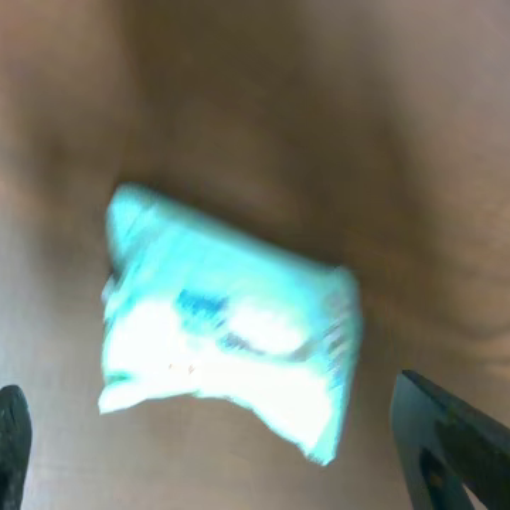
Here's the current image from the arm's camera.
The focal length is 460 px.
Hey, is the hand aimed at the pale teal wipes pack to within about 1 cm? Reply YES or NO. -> NO
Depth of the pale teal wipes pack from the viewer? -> 17.0 cm
